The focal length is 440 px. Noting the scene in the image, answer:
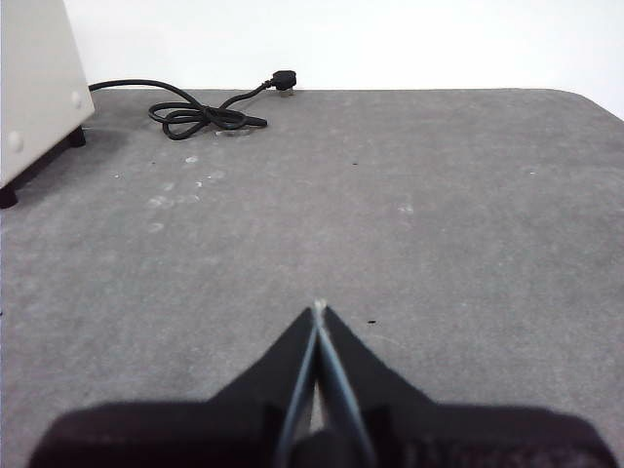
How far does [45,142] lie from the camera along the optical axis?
44.0 centimetres

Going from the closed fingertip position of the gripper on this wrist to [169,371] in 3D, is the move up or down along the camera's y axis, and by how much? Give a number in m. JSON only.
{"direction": "down", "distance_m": 0.055}

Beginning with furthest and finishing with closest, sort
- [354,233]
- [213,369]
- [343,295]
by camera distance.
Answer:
[354,233], [343,295], [213,369]

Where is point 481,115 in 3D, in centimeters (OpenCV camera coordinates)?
(22.7, -16.5, 62.1)

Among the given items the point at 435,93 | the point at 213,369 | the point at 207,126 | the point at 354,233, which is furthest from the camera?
the point at 435,93

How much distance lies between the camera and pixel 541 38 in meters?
0.68

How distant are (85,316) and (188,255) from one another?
84 mm

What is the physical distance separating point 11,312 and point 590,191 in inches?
19.78

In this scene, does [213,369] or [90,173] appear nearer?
[213,369]

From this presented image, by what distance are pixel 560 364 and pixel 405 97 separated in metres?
0.53

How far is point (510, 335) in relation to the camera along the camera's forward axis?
280 mm

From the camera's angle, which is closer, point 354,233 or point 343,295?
point 343,295

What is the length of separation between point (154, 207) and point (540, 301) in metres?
0.33

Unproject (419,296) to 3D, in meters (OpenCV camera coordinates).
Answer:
(0.070, 0.045, 0.309)

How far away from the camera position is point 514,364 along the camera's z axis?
262 mm

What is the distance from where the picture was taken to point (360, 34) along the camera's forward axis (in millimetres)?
679

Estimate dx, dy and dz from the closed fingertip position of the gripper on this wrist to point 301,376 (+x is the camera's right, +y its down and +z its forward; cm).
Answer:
(-0.4, 0.4, -4.4)

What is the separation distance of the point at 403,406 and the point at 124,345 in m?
0.25

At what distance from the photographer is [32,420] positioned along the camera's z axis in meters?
0.23

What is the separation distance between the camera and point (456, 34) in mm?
681

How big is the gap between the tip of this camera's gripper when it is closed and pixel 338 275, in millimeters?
195

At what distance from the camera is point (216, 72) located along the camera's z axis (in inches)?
27.95

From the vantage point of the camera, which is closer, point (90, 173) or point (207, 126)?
point (90, 173)

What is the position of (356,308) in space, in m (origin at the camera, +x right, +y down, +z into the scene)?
(0.025, 0.052, 0.299)

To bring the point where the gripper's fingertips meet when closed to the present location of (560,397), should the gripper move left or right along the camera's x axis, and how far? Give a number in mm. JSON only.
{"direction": "right", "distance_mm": 133}

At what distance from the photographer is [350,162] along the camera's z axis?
49.3 cm

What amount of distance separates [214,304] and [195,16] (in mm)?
529
